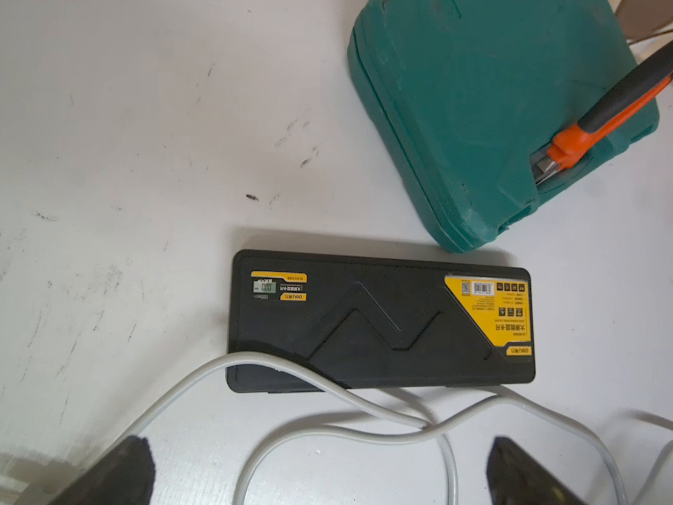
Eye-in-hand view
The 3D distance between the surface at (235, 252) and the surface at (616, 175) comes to 39.9 cm.
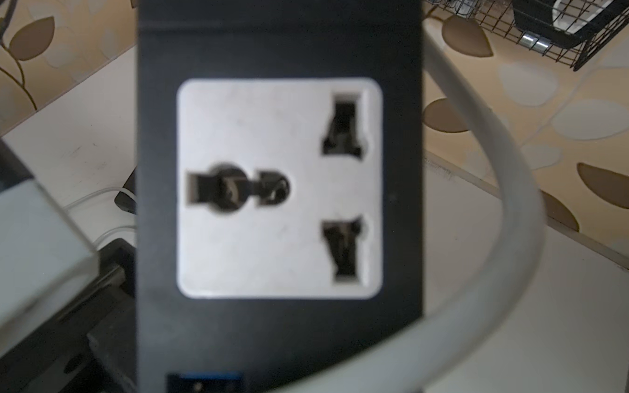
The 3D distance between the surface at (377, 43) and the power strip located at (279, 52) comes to 1.8 cm.
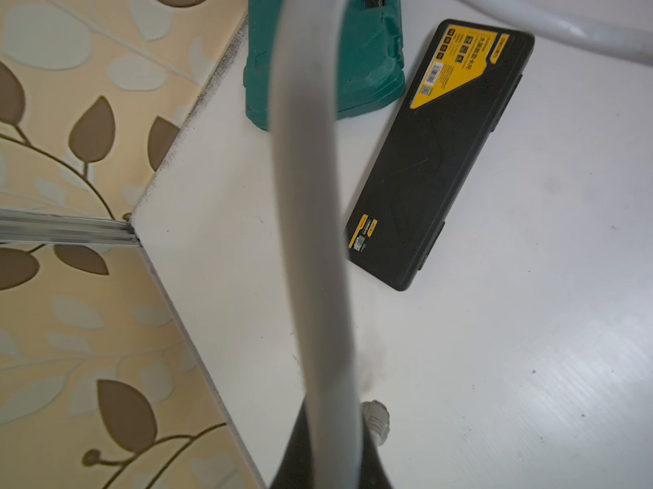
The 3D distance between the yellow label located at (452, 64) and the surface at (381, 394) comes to 32.6 cm.
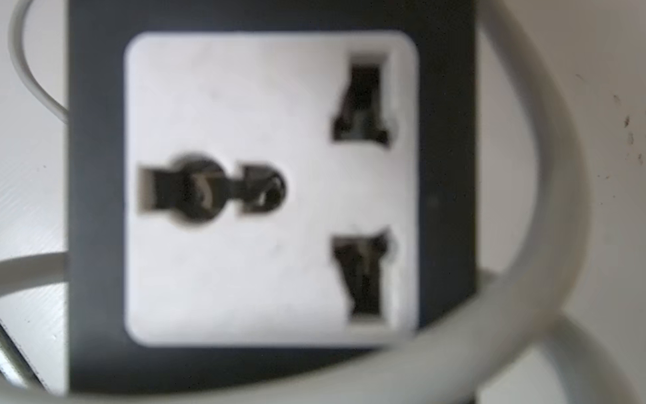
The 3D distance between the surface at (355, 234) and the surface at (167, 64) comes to 3.1 cm.
